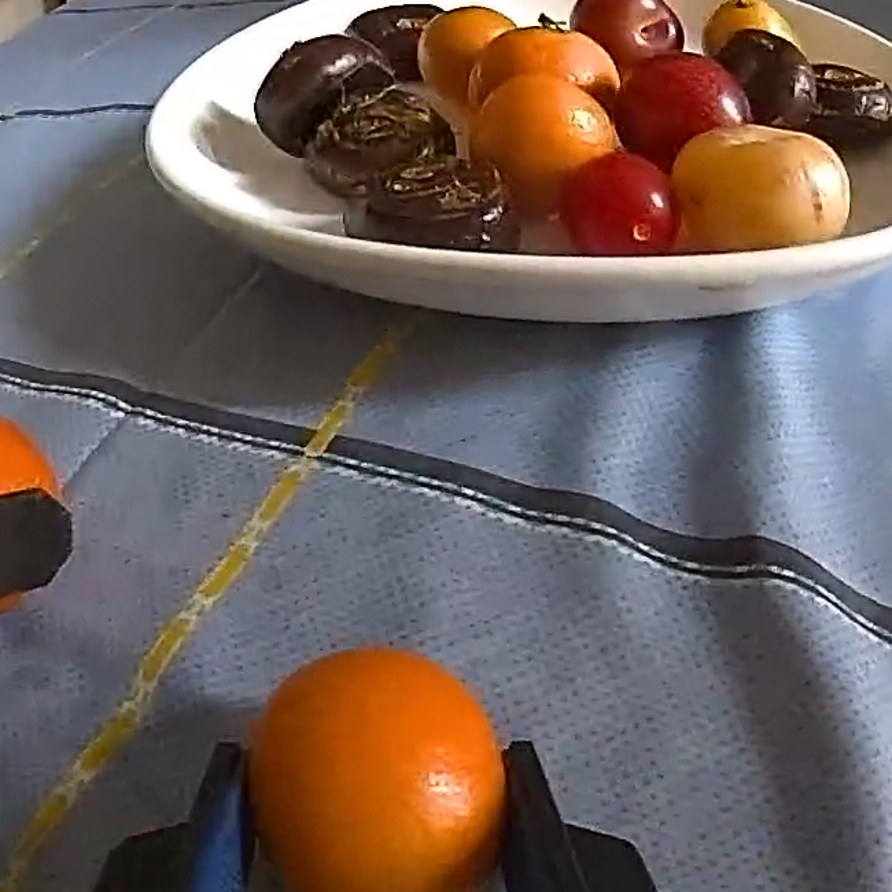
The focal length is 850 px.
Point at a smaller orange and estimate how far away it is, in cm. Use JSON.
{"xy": [379, 807], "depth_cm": 10.0}
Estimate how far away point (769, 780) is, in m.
0.12
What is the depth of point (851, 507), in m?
0.15
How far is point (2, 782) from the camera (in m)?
0.14
